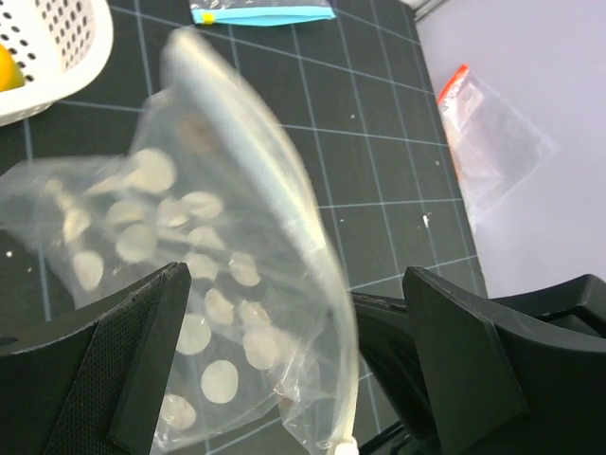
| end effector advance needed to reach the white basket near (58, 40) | 24.2 centimeters |
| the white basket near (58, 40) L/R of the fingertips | Left |
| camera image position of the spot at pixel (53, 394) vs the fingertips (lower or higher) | Lower |
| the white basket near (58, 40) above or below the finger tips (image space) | Above |
